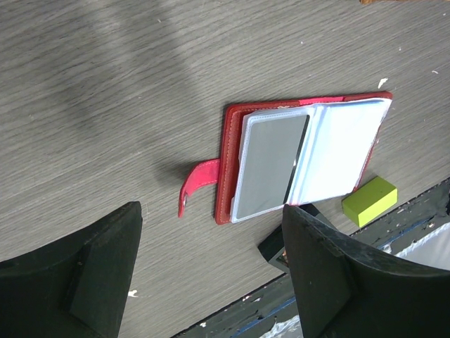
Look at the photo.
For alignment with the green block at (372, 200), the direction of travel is right.
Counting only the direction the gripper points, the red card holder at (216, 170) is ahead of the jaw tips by 65 millimeters.
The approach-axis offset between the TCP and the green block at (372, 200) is 92 millimeters.
